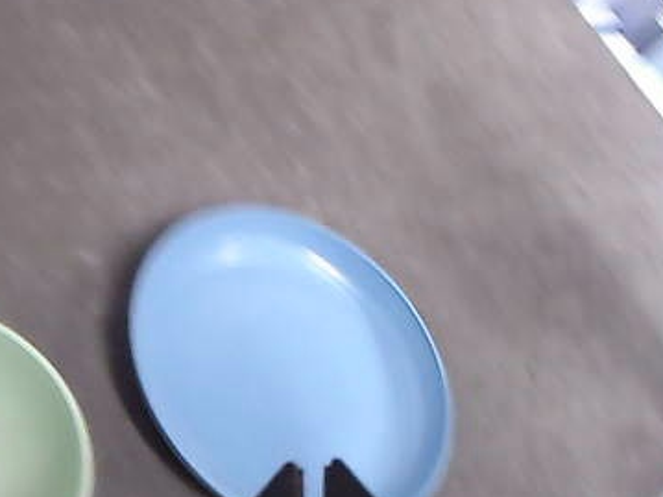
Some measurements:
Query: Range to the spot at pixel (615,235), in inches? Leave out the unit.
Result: 31.7
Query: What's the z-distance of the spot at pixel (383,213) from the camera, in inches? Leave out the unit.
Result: 24.5
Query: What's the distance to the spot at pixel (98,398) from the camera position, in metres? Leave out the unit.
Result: 0.404
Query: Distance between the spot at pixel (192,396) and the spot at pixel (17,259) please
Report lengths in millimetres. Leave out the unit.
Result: 113
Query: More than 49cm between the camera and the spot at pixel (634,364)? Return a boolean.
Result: true
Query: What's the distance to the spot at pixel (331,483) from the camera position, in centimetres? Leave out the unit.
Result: 11.2
